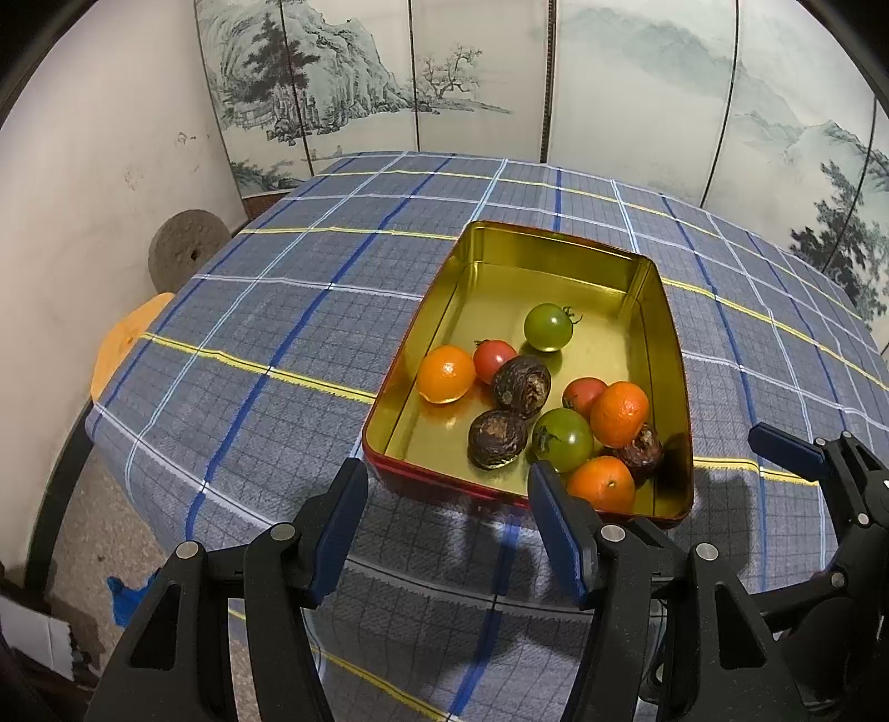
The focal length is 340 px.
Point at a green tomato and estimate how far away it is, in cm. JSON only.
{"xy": [548, 327], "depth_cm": 23.1}
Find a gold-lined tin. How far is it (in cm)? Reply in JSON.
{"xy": [555, 244], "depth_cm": 28.1}
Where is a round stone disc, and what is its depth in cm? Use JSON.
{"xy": [185, 247], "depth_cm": 110.9}
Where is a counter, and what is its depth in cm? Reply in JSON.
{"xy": [277, 332], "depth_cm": 27.8}
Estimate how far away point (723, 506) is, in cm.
16.5
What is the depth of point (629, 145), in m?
0.663
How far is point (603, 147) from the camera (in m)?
0.697
